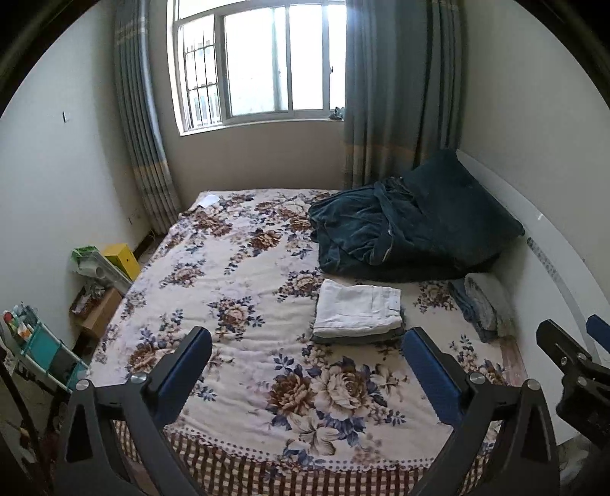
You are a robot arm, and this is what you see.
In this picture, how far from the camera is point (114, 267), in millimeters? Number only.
1305
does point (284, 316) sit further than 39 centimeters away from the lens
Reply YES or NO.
YES.
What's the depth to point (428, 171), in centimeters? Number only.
113.7
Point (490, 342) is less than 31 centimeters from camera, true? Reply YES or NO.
NO.
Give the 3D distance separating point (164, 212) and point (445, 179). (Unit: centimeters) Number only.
236.4
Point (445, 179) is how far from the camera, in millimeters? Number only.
1045
